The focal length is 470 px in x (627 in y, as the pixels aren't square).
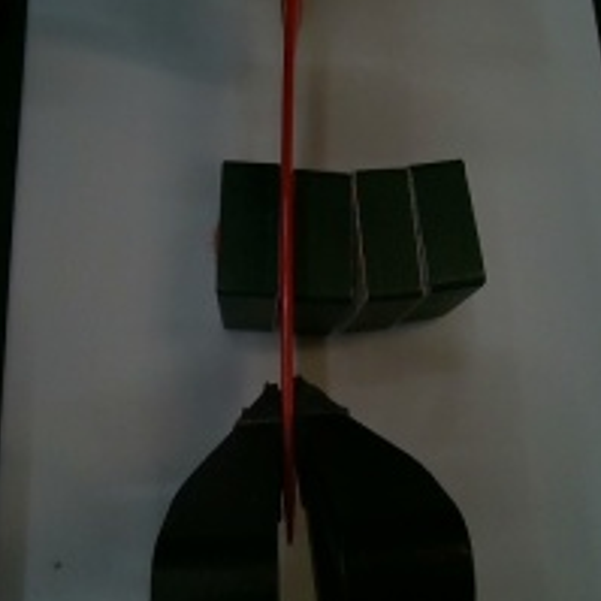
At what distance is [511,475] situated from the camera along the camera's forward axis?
17.2 centimetres

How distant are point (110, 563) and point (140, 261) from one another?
82 mm

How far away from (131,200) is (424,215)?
0.111m

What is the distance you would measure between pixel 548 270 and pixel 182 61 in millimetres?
165

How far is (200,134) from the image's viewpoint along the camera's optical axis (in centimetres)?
19.2

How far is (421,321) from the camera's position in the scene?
0.602 ft

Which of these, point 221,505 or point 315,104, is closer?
point 221,505

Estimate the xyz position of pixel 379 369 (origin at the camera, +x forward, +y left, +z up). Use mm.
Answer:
(176, -29, -20)

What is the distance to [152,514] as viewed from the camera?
6.06 inches

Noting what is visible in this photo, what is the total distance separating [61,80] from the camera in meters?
0.193

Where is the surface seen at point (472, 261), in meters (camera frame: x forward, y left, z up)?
(0.148, -0.053, 0.009)

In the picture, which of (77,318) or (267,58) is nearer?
(77,318)

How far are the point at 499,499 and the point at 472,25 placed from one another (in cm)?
15.8

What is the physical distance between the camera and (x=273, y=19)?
21.1 cm

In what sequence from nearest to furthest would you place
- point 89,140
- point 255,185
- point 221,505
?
point 221,505, point 255,185, point 89,140

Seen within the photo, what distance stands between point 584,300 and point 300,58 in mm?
140

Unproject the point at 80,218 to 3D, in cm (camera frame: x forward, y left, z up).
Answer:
(17.8, 8.6, 2.4)

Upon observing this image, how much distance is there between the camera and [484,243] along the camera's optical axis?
0.194m

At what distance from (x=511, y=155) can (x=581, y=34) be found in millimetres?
64

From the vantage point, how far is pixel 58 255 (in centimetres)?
17.3

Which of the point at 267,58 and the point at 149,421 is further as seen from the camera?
the point at 267,58

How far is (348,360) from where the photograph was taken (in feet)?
0.577

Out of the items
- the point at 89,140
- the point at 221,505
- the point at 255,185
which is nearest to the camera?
the point at 221,505
